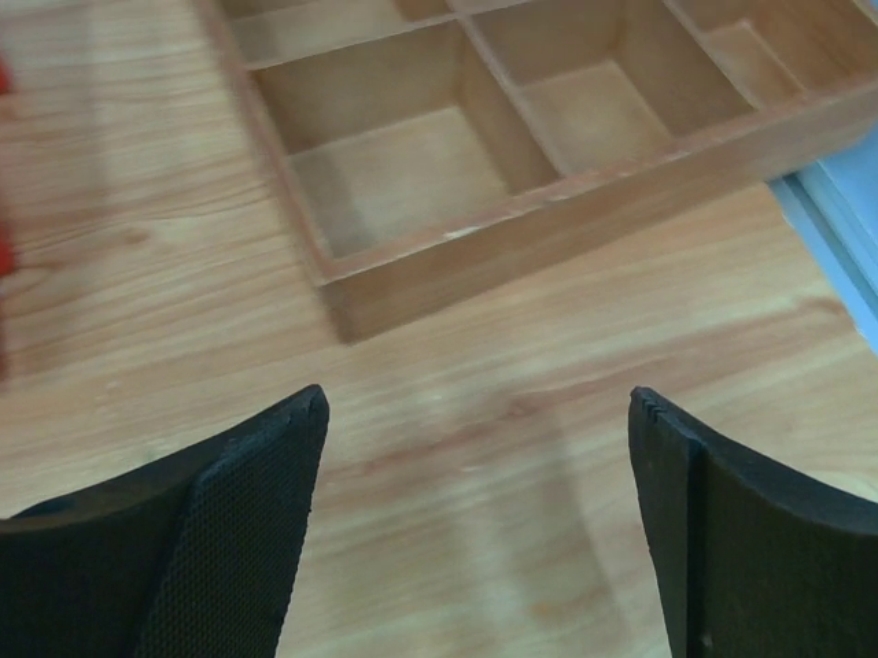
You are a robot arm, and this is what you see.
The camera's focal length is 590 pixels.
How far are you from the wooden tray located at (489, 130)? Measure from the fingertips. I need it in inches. 5.4
